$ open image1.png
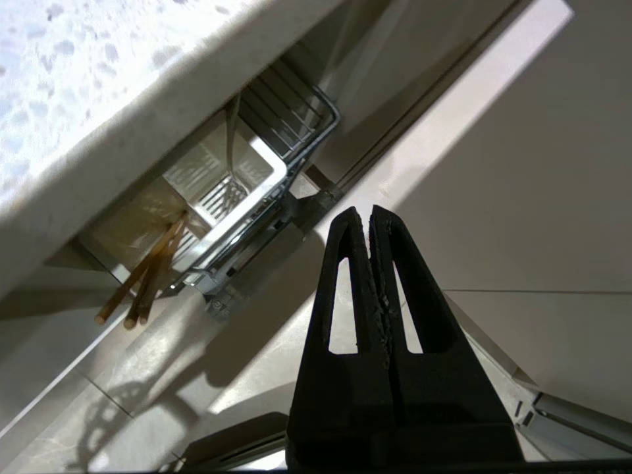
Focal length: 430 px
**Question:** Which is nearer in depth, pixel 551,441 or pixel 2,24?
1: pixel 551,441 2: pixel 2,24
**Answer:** 2

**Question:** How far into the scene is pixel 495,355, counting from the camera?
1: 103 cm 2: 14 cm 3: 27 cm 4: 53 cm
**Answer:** 1

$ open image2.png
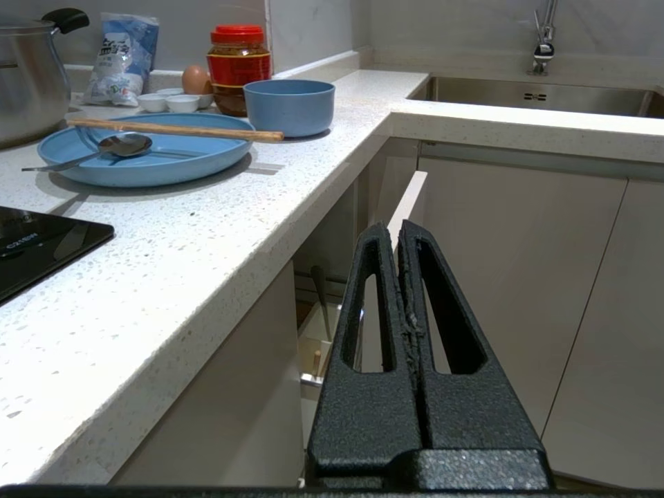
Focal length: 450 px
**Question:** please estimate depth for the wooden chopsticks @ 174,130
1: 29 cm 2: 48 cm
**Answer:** 2

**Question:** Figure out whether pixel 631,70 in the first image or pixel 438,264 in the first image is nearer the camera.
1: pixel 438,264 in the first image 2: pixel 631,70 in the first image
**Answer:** 2

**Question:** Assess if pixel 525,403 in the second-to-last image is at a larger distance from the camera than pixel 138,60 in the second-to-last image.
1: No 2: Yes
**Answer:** 2

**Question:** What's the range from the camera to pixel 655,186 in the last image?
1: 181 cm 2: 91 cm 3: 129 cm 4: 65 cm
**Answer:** 4

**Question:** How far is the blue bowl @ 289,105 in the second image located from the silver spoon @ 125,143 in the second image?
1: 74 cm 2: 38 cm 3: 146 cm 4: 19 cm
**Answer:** 4

